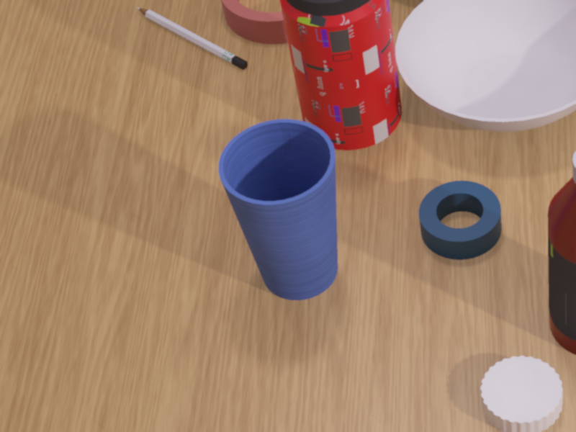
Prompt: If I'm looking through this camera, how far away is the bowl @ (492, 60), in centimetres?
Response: 108.5 centimetres.

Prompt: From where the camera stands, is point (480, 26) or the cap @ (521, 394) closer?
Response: The cap @ (521, 394).

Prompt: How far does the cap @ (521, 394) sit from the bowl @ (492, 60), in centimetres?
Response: 31.3 centimetres.

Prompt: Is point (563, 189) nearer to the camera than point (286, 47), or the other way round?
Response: Point (563, 189).

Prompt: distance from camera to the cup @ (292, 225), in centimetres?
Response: 89.3 centimetres.

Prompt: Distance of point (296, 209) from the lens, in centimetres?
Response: 88.2 centimetres.

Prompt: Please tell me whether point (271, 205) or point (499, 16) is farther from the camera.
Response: Point (499, 16).

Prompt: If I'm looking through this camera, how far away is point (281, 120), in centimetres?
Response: 92.3 centimetres.

